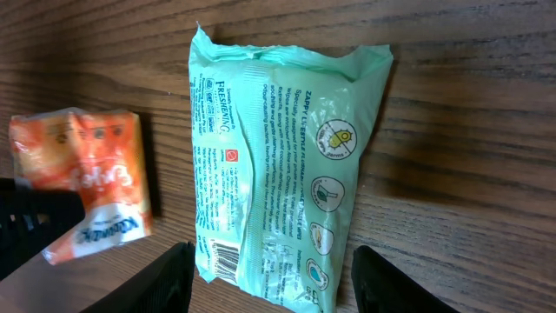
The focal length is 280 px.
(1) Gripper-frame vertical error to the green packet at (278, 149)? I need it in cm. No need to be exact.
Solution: up 3
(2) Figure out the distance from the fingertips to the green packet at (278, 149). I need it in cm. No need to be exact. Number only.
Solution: 4
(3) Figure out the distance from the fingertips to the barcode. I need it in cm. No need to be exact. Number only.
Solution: 5
